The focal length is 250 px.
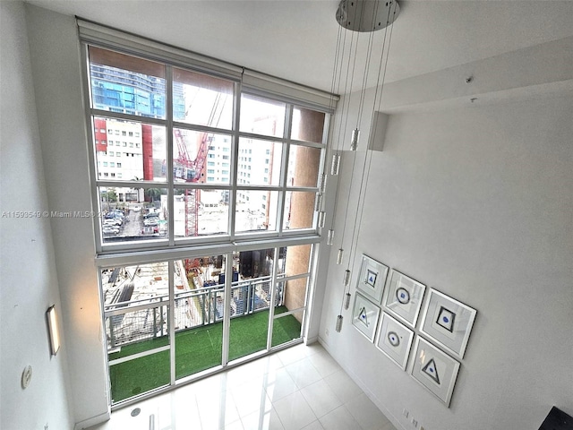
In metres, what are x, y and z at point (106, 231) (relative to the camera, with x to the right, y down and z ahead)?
(-2.30, 0.21, 3.17)

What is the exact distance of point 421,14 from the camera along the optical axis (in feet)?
6.39

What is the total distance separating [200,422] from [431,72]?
5.55 metres

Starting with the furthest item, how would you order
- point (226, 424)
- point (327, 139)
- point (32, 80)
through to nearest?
point (327, 139) > point (226, 424) > point (32, 80)

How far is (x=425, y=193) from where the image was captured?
331cm

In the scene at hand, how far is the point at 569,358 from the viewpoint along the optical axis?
216 centimetres

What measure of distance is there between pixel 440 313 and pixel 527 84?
2.57m

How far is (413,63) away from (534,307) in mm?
2795

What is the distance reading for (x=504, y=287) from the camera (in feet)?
8.46

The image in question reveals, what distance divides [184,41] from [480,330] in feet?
15.3

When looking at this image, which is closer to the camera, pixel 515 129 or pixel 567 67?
pixel 567 67

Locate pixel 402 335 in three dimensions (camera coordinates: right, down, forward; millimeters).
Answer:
(1665, 1730, 3549)

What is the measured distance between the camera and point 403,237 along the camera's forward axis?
3.60 metres

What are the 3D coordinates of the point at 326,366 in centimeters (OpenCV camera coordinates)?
(76, 291, 474)

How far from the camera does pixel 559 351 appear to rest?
7.28 ft

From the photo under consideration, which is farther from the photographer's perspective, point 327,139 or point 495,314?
point 327,139

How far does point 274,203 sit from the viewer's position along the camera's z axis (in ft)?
14.6

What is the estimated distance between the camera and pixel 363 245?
13.9 ft

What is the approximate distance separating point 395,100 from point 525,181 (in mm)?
1749

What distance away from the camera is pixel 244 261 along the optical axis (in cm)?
446

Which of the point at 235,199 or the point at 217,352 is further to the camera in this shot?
the point at 217,352

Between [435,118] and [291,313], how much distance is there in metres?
4.57

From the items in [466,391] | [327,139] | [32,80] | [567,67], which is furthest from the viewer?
[327,139]
